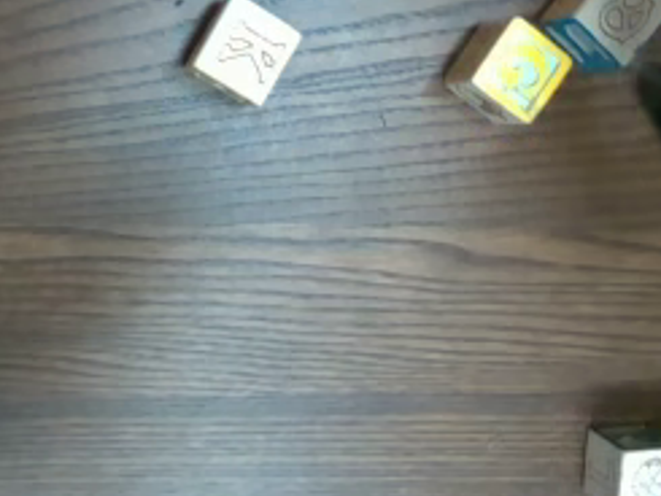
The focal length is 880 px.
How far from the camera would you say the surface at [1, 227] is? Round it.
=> 33 centimeters.
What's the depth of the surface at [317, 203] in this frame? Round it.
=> 36 centimeters.
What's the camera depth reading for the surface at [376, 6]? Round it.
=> 36 centimeters.
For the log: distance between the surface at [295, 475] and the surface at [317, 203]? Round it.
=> 12 centimeters.
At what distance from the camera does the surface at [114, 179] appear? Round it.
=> 34 centimeters.
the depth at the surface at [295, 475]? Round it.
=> 38 centimeters.
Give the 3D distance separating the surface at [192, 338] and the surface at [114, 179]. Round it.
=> 7 centimeters.
